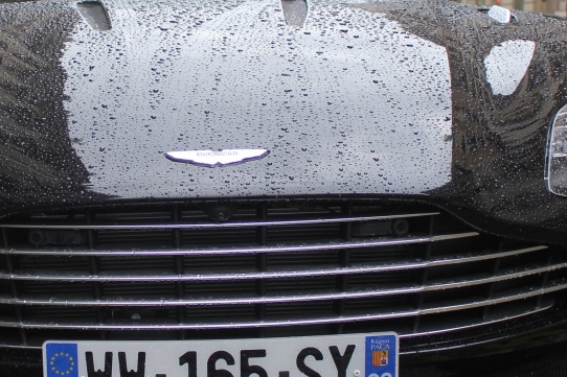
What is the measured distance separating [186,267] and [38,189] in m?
0.27

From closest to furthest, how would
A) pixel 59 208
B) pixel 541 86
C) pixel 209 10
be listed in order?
1. pixel 59 208
2. pixel 541 86
3. pixel 209 10

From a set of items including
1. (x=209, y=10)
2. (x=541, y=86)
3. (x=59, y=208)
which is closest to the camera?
(x=59, y=208)

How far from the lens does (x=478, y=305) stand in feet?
6.10

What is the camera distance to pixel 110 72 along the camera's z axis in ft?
6.92

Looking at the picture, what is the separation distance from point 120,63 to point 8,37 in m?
0.34

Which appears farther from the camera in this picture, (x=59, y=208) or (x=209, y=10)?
(x=209, y=10)

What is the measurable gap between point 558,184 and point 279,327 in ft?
1.81

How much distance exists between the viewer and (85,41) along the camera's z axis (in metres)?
2.29

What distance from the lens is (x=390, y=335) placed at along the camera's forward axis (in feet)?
5.88

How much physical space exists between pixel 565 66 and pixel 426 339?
730mm

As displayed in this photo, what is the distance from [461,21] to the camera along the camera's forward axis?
2.57 m

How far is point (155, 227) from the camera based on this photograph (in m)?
1.76

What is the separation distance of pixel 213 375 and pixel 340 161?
41 centimetres

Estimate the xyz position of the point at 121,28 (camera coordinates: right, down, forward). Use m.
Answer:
(-0.35, -0.35, 2.38)

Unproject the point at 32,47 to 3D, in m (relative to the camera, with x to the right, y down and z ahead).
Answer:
(-0.52, -0.29, 2.26)

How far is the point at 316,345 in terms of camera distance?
5.82ft

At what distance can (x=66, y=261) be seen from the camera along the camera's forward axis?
177cm

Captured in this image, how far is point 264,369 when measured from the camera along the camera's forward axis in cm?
177

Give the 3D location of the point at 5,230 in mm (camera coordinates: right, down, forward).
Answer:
(-454, 69, 1779)

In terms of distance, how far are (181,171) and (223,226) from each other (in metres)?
0.11

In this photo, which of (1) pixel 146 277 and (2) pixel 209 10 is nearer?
(1) pixel 146 277
